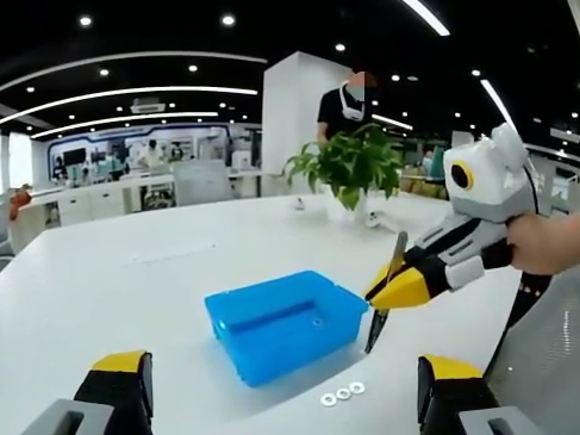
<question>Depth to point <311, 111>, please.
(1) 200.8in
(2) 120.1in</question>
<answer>2</answer>
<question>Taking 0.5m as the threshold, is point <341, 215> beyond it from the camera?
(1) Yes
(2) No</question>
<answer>1</answer>
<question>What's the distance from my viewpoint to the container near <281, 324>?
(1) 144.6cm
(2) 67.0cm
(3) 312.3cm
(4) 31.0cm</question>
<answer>4</answer>
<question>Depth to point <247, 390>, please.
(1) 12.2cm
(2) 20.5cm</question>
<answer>2</answer>
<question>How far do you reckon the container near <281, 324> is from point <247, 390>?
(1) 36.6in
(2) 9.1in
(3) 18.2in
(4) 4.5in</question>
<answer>4</answer>
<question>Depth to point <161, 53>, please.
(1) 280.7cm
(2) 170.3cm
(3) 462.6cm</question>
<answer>1</answer>
